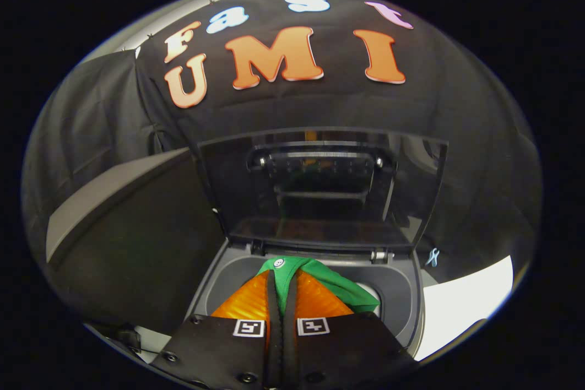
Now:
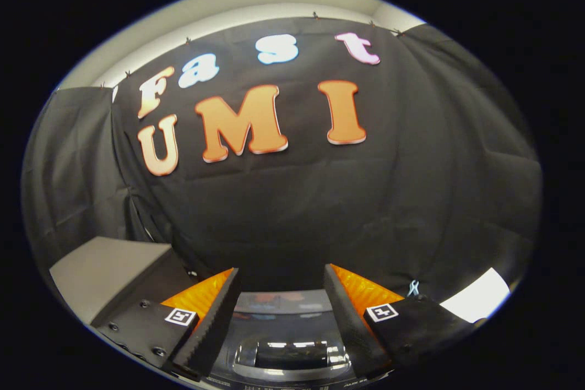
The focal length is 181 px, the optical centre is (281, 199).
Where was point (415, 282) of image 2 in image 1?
[435, 251]
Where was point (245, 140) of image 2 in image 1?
[278, 69]
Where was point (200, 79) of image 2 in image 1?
[229, 25]
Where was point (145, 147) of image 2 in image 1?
[172, 85]
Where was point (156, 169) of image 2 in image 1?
[183, 103]
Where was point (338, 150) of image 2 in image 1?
[376, 87]
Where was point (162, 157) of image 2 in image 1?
[190, 90]
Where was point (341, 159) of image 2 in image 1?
[379, 95]
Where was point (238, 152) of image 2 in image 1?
[271, 79]
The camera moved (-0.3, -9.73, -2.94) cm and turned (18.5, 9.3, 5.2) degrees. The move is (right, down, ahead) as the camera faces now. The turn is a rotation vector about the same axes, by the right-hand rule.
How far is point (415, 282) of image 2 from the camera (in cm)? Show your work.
Match in image 1: (435, 251)
Lens distortion: too large to triangulate
Depth: about 82.2 cm
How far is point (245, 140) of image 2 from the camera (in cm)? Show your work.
Match in image 1: (278, 69)
Lens distortion: too large to triangulate
Depth: about 69.6 cm
